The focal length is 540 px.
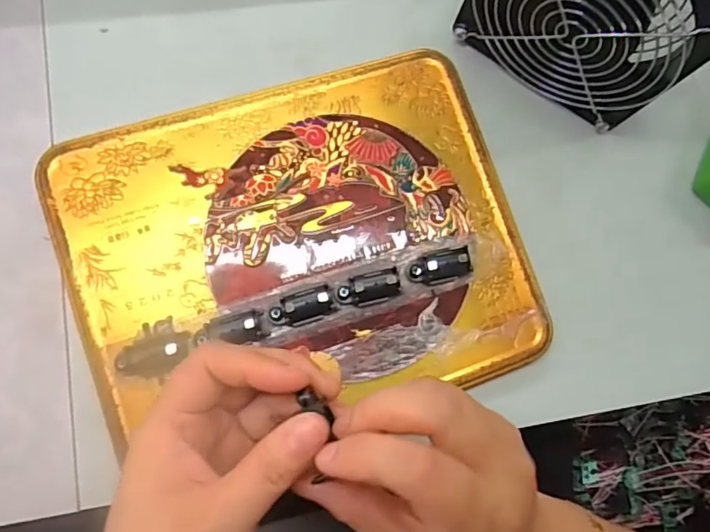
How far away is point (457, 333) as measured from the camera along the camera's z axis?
0.972 ft

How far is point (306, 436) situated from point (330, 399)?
0.085ft

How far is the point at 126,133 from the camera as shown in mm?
299

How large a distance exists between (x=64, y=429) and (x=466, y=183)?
25.2 centimetres

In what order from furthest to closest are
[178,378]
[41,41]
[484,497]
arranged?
[41,41]
[178,378]
[484,497]

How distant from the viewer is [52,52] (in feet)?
1.039

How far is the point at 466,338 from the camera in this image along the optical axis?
0.971 feet

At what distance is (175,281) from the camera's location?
0.951ft

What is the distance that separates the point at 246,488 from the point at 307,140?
188 millimetres

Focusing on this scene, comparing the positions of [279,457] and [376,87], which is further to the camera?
[376,87]

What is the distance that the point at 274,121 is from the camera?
0.307 meters

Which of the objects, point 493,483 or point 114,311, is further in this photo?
point 114,311

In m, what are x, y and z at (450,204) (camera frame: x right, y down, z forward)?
(0.055, -0.035, 0.307)

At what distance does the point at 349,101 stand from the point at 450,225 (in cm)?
9.2

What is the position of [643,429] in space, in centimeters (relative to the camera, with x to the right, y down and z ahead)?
(39.1, 22.2, 70.3)

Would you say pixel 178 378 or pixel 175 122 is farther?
pixel 175 122

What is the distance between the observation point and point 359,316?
292 millimetres

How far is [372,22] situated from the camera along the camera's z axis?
0.336 metres

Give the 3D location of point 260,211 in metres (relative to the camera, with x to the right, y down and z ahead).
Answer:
(-0.051, -0.030, 0.297)

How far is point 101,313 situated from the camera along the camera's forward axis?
0.285 metres

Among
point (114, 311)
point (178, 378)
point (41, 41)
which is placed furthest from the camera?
point (41, 41)

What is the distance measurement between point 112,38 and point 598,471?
0.705 metres

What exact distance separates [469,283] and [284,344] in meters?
0.108
